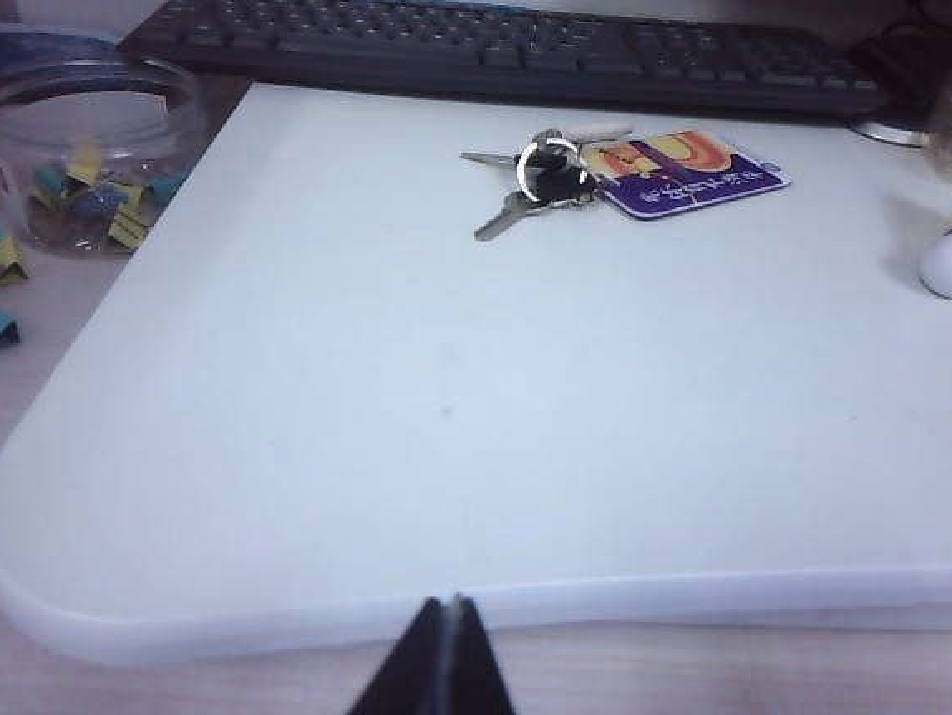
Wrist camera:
fingertip-to-black keyboard seen at column 322, row 38 displacement	0.11 m to the left; 0.01 m up; 0.39 m forward
jaw tip to the purple card seen at column 669, row 175 distance	0.31 m
